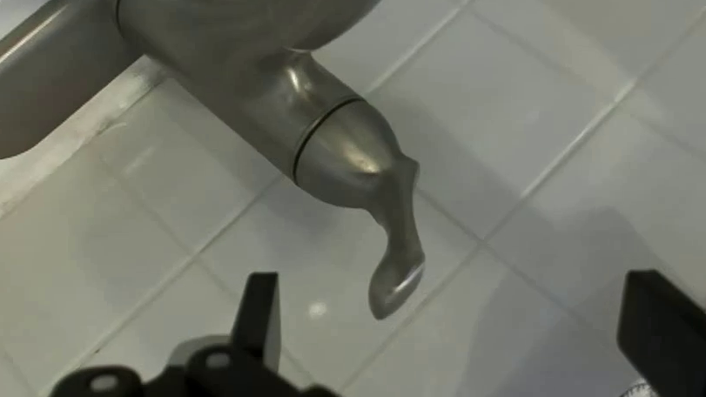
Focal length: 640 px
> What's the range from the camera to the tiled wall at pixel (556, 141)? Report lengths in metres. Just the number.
0.353
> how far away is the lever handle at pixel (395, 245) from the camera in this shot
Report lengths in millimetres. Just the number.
274
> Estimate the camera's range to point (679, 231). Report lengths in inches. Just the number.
12.7
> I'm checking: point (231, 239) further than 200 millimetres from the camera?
Yes
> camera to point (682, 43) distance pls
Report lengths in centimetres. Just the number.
36.7
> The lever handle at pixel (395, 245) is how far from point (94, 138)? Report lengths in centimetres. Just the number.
23.0
